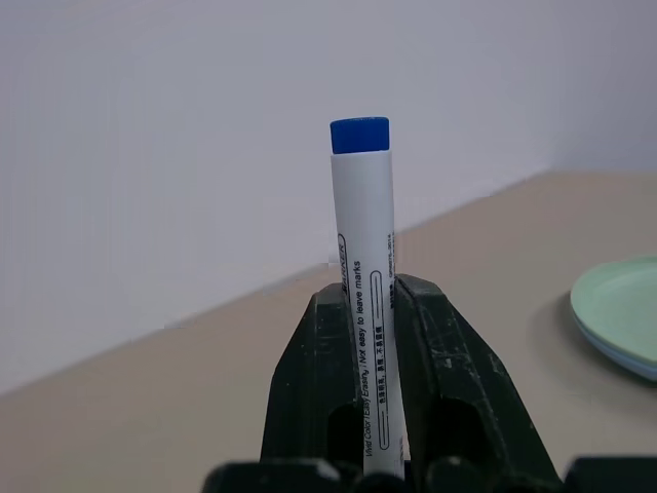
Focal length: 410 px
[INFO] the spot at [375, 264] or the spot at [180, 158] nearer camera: spot at [375, 264]
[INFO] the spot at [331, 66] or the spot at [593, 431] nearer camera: spot at [593, 431]
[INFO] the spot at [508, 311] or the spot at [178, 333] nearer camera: spot at [508, 311]
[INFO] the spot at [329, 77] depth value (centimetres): 57.9
